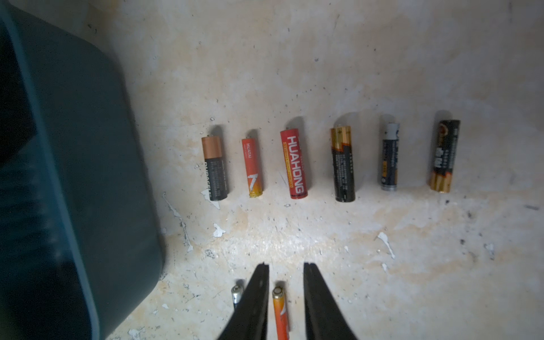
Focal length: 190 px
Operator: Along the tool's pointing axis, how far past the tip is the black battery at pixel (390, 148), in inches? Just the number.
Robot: 2.2
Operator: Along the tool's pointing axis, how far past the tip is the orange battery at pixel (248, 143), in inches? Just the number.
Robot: 2.9
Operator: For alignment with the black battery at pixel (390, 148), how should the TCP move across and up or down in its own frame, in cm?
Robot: 6.9 to the right / 4.2 up
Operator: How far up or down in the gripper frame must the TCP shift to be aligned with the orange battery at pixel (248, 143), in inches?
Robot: 1.5 up
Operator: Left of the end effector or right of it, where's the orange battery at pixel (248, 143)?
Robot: left
